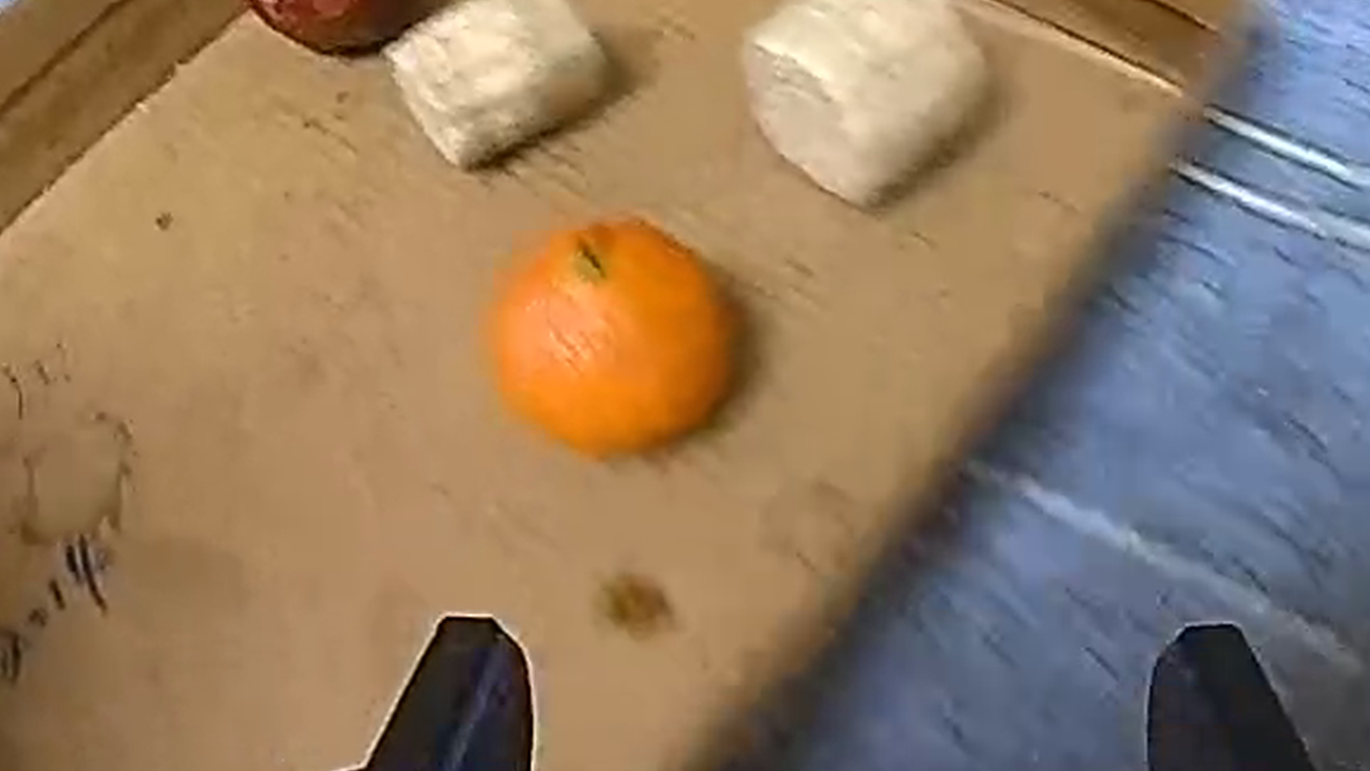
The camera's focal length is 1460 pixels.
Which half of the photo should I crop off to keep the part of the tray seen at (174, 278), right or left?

right

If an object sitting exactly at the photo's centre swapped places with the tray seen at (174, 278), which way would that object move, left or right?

left

